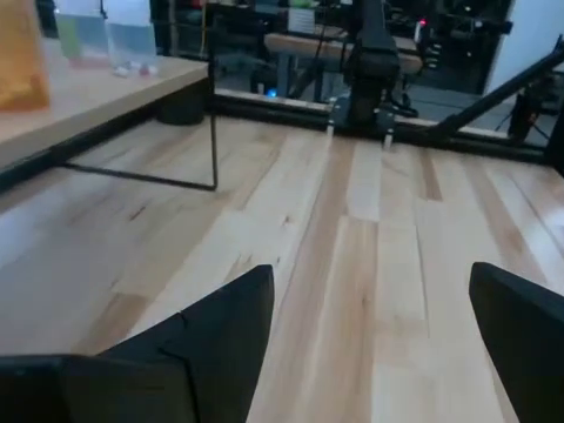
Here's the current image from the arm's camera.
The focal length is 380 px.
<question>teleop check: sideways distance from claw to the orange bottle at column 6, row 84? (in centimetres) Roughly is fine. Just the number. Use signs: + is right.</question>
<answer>-19</answer>
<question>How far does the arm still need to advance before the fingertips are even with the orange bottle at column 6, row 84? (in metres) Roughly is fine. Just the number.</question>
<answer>0.12</answer>
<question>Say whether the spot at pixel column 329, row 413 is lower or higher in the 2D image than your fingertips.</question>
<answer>lower</answer>
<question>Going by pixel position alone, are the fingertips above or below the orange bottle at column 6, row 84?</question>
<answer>below</answer>
